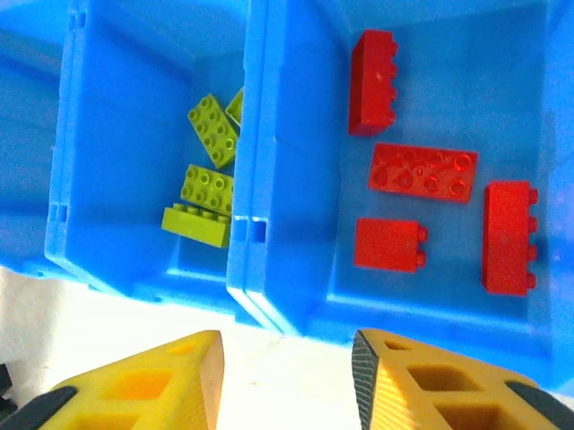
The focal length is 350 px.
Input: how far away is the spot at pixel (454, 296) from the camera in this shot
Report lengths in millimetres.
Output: 232 millimetres
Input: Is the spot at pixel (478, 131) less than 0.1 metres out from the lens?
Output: No
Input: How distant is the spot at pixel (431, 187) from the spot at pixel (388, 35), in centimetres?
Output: 10.6 centimetres
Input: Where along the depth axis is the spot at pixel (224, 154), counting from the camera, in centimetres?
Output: 30.3 centimetres
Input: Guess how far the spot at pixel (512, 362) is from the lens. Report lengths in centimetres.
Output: 17.4 centimetres
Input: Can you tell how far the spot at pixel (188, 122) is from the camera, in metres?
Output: 0.333 metres
